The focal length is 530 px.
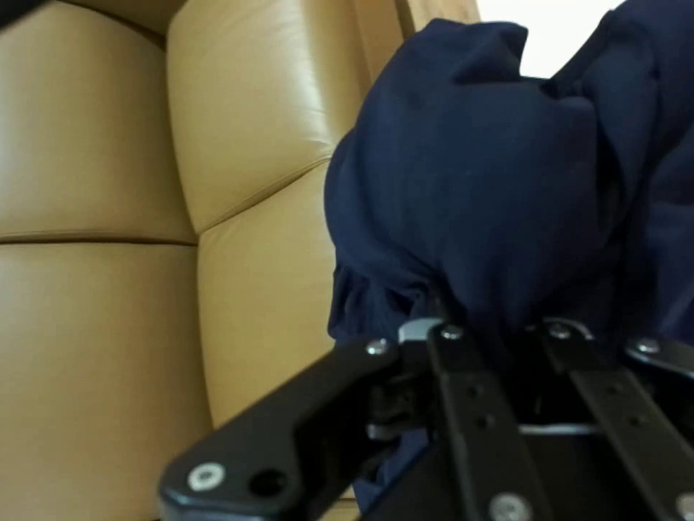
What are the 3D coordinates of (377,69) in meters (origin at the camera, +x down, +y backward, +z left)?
(-0.404, -1.124, -0.064)

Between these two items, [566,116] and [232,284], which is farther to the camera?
[232,284]

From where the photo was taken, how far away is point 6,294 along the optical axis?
3.386 feet

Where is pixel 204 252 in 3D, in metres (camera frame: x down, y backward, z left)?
(-0.019, -1.216, 0.319)

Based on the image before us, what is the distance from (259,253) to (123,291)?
0.973ft

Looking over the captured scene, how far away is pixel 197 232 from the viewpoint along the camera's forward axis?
4.093 ft

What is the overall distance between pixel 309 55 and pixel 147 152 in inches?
17.63

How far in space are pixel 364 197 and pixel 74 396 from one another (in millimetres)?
1052

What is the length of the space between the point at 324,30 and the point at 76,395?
2.765 feet

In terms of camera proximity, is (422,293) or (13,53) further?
(13,53)

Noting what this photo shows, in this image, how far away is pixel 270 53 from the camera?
3.536 feet

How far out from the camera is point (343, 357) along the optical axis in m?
0.12

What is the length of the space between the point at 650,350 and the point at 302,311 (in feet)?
2.93

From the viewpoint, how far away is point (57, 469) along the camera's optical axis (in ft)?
3.26

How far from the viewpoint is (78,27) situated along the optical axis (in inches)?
47.08

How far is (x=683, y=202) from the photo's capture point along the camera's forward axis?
0.14 meters

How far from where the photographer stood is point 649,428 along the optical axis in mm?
85

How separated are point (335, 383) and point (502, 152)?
6.8 centimetres

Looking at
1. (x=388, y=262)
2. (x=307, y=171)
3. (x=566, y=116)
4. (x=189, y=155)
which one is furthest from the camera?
(x=189, y=155)

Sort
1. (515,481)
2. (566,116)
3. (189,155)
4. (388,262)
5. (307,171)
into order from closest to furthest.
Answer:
(515,481) < (566,116) < (388,262) < (307,171) < (189,155)

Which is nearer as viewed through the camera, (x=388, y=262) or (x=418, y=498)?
(x=418, y=498)

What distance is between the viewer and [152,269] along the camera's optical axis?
1.17 metres

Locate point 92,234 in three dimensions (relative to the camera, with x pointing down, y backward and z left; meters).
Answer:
(-0.053, -1.127, 0.520)
